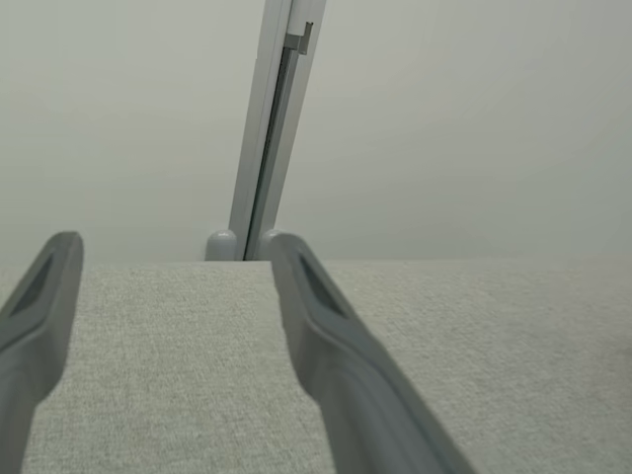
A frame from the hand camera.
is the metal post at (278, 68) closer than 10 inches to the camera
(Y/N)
N

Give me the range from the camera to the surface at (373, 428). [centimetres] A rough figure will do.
About 7 centimetres from the camera.

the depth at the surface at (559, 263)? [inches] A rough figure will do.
Looks like 18 inches.

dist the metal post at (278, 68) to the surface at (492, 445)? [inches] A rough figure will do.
Straight line: 18 inches.

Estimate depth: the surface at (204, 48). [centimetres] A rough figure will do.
About 52 centimetres.

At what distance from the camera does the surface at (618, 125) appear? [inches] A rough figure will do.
32 inches.

